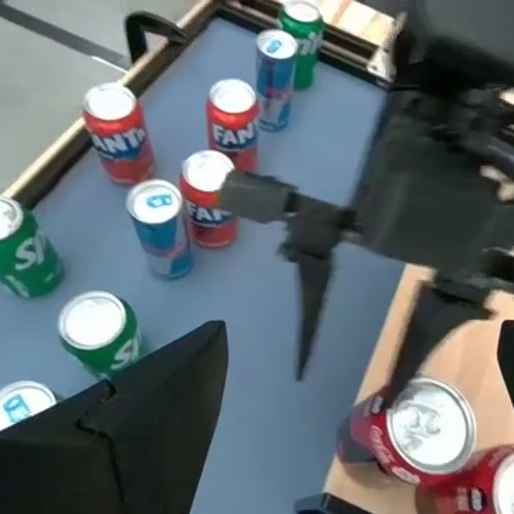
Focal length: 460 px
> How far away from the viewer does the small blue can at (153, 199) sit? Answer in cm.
46.5cm.
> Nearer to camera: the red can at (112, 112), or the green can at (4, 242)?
The green can.
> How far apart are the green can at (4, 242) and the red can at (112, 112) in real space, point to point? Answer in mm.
180mm.
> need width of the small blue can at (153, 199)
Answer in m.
0.052m.
